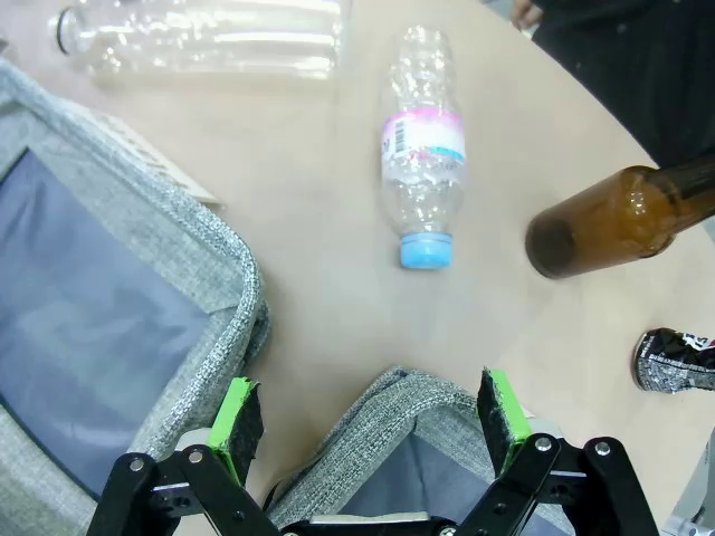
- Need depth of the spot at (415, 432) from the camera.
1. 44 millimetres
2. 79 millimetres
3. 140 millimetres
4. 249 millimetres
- 4. 249 millimetres
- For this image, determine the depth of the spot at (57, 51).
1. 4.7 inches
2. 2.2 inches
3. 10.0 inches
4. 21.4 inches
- 3. 10.0 inches
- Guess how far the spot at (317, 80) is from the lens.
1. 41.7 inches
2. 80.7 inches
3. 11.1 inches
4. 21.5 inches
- 3. 11.1 inches
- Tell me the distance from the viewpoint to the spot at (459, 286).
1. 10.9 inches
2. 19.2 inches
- 1. 10.9 inches
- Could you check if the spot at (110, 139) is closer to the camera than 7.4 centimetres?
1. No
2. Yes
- 1. No
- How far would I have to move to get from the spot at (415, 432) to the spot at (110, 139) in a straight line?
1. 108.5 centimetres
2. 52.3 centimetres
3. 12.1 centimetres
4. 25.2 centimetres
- 4. 25.2 centimetres
